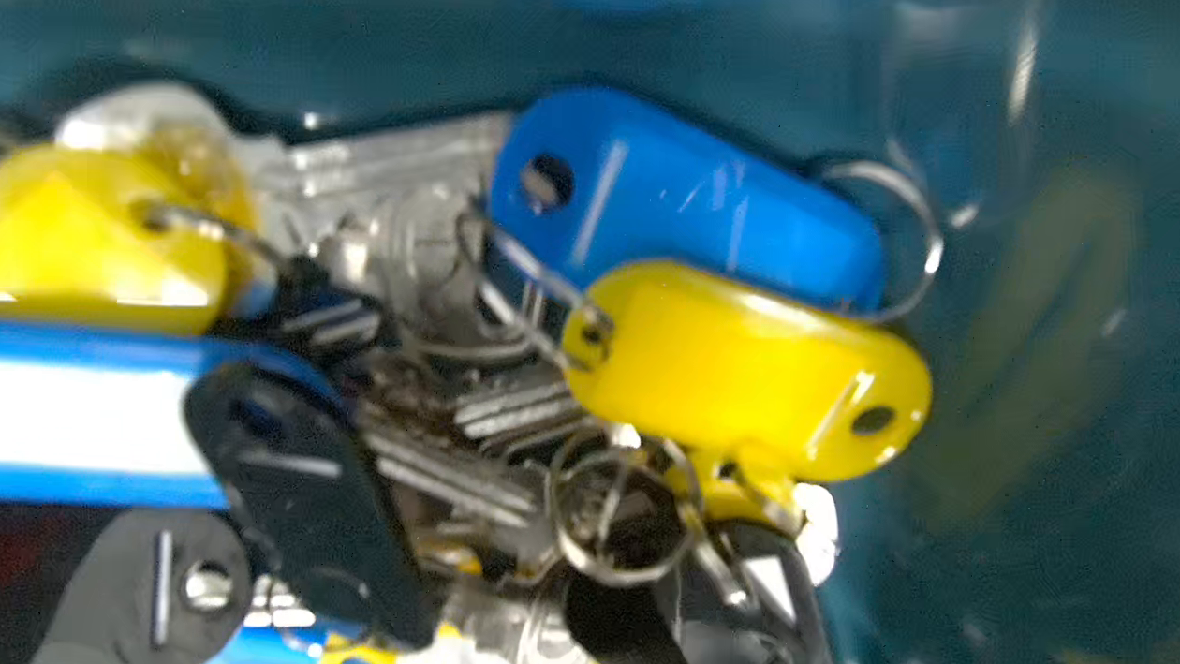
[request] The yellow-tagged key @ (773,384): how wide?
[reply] 1.8cm
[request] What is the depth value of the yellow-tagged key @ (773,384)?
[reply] 7.2cm
